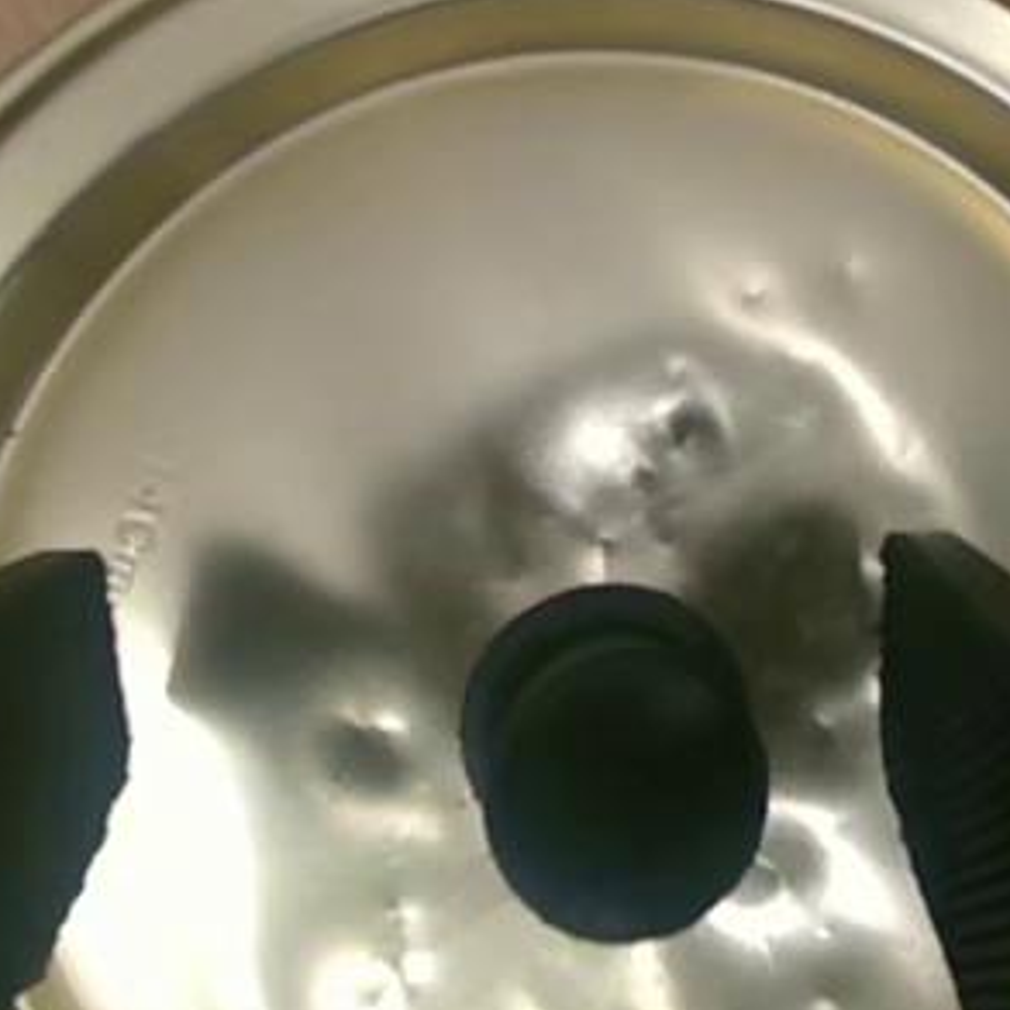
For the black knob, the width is 1in.
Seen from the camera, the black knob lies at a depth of 4in.
